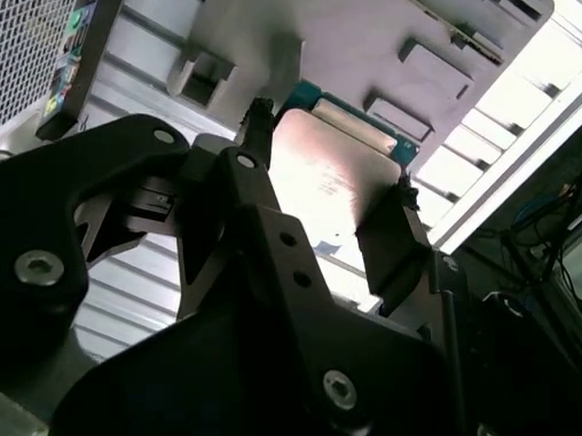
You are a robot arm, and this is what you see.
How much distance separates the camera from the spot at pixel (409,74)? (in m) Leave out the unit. 0.345
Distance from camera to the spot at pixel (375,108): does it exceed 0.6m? no
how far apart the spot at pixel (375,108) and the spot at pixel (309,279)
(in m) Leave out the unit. 0.292
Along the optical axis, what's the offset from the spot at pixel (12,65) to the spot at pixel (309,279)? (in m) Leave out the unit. -0.156
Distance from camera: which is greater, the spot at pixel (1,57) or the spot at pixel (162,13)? spot at pixel (162,13)
